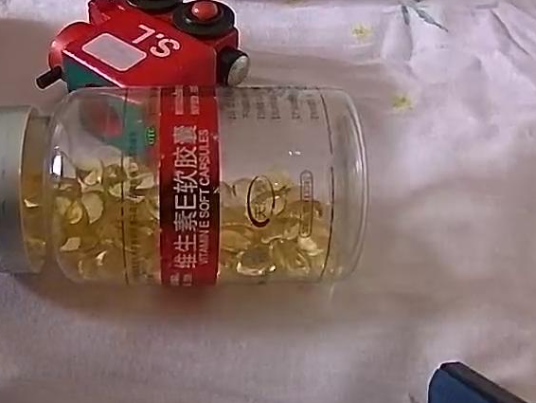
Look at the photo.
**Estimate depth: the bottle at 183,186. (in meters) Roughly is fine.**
0.14 meters.

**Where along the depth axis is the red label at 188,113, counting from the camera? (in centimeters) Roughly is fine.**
15 centimeters.

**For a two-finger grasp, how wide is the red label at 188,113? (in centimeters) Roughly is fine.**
1 centimeter.

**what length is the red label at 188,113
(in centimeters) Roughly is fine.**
4 centimeters.

